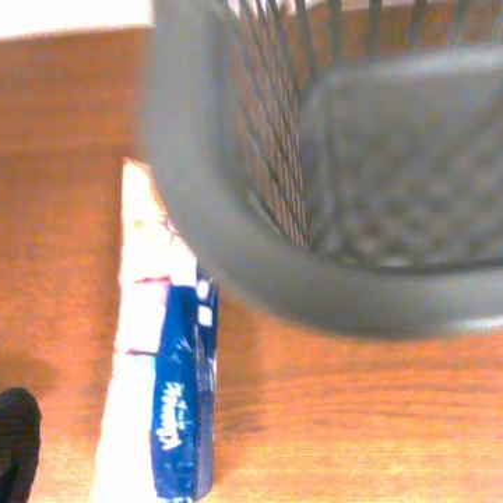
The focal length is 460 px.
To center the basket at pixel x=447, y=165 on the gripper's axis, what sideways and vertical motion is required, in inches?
5.3 inches right / 1.2 inches down
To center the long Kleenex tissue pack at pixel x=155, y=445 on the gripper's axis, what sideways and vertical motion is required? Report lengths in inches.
3.7 inches left / 7.4 inches down
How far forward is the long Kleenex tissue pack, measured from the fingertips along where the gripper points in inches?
6.0 inches
